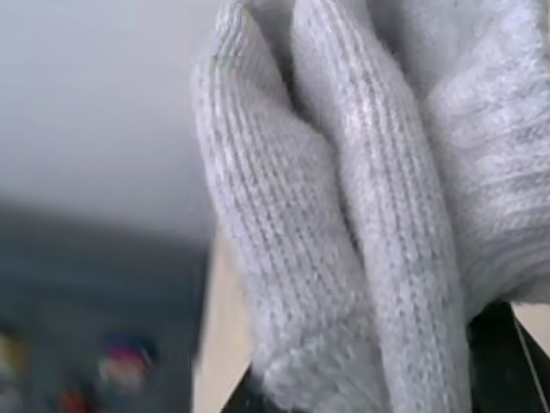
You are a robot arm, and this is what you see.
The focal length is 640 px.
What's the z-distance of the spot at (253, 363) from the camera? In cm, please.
6.2
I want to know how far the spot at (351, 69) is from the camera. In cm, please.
7.1
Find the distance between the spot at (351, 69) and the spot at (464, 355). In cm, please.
3.3
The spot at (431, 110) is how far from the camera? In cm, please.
7.5
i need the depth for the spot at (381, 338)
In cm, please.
5.9
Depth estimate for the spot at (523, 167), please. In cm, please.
6.5
